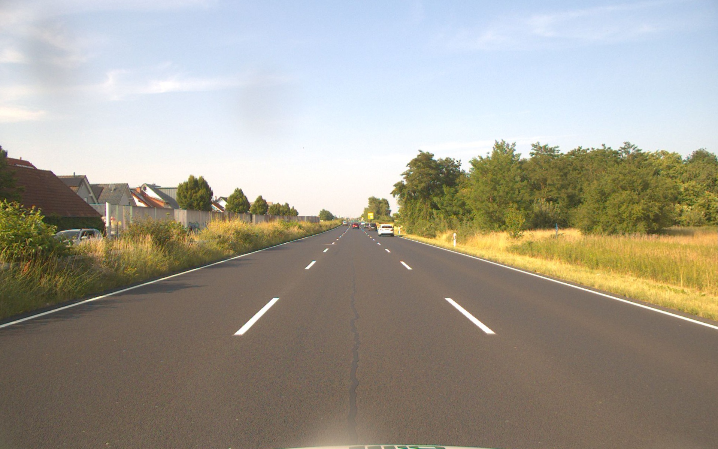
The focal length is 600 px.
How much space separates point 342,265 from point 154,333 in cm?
1345

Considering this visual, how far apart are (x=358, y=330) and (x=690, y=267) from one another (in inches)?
607

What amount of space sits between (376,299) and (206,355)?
17.3 ft

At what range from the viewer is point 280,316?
984 centimetres

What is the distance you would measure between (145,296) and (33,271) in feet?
7.22

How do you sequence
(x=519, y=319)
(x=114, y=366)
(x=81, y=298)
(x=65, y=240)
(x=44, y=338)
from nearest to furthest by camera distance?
(x=114, y=366) < (x=44, y=338) < (x=519, y=319) < (x=81, y=298) < (x=65, y=240)

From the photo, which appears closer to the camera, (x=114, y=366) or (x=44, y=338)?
(x=114, y=366)

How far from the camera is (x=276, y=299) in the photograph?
1206 centimetres

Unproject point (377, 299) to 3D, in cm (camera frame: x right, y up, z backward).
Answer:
(38, -144, -1226)

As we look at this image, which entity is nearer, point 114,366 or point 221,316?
point 114,366

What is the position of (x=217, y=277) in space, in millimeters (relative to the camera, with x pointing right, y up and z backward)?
(-3906, -1399, -16788)

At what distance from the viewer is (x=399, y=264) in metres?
22.8

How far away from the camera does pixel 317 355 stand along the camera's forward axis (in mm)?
6994

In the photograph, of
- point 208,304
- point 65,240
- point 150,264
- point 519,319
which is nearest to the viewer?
point 519,319

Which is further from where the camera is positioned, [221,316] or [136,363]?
[221,316]

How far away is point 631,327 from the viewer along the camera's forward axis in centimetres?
915

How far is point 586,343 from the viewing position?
7871mm

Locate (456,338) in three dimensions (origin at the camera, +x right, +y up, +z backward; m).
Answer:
(1.32, -1.46, -8.17)

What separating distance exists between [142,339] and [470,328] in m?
4.57

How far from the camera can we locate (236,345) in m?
7.61

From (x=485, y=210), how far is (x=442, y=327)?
59765 millimetres

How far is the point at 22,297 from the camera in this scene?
10571 mm

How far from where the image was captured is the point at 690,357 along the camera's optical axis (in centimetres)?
713
